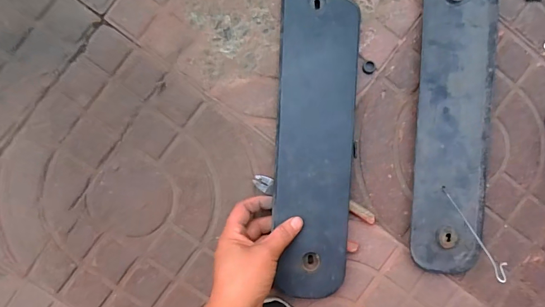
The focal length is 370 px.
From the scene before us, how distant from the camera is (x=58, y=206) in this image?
1.545ft

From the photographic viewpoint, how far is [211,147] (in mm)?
465

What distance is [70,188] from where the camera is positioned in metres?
0.47

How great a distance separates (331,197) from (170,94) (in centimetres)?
22.7

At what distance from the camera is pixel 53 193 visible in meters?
0.47

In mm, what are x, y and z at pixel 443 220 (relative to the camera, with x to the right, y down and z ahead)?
(213, 83, 431)

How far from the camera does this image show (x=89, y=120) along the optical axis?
475 millimetres

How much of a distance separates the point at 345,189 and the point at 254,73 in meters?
0.18

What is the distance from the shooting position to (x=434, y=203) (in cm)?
43.2

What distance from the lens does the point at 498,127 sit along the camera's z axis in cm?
43.8

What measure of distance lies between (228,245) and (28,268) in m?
0.25

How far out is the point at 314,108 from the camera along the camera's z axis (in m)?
0.43

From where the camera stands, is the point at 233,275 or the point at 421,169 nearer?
the point at 233,275

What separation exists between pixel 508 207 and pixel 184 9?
474 mm

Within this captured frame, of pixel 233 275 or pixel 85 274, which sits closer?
pixel 233 275

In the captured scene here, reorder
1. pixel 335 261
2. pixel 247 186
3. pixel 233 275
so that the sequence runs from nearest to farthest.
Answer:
pixel 233 275, pixel 335 261, pixel 247 186

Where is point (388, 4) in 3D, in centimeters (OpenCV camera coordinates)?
(14.5, -18.5, 45.2)

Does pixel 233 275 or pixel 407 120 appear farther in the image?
pixel 407 120

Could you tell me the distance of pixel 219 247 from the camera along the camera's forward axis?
393mm

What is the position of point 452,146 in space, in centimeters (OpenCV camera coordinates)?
(22.6, -0.8, 43.6)

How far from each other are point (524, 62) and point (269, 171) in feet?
1.16

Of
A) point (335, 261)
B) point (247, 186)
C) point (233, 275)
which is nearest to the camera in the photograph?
point (233, 275)

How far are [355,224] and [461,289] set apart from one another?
16.4cm
